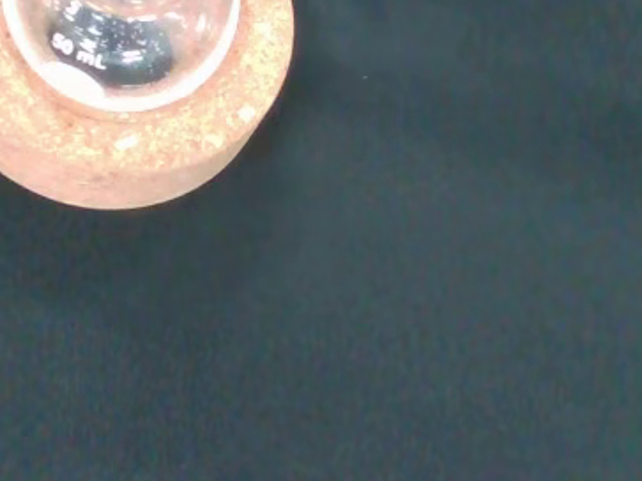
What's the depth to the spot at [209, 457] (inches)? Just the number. 9.7
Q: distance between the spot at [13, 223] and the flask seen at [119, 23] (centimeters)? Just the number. 5.6
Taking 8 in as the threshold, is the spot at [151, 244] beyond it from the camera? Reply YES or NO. YES
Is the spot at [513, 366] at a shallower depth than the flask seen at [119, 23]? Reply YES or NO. NO
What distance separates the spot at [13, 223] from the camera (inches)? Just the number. 9.7
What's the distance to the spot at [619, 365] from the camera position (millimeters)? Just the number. 282
